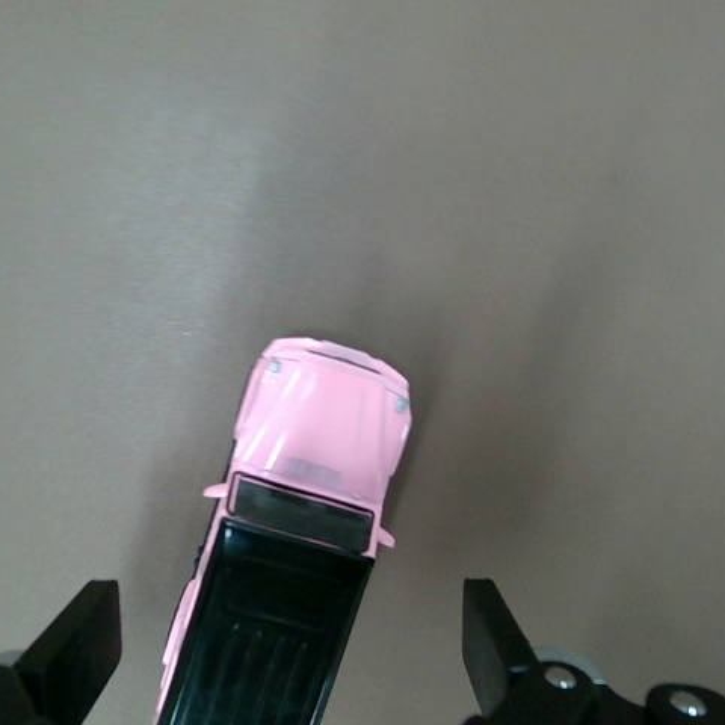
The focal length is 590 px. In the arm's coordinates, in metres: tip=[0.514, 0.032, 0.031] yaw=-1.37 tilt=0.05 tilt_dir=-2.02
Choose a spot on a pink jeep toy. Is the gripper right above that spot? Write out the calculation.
Pink jeep toy: pixel (293, 529)
Where the gripper would land: (292, 590)
Gap right in the image ≈ 0.001 m
Gap up in the image ≈ 0.019 m
Image right, in the arm's axes = (cos(yaw), sin(yaw)) = (cos(-1.37), sin(-1.37)) = (0.199, -0.980)
Image up, in the arm's axes = (-sin(yaw), cos(yaw)) = (0.980, 0.199)
Move = gap right × image right + gap up × image up = 0.001 × (0.199, -0.980) + 0.019 × (0.980, 0.199) = (0.019, 0.003) m
New position = tip + move = (0.514, 0.032) + (0.019, 0.003) = (0.533, 0.035) m
Length of the move = √(0.019² + 0.003²) = 0.019 m
Lined up (within 0.02 m)? 0.019 < 0.02, so yes
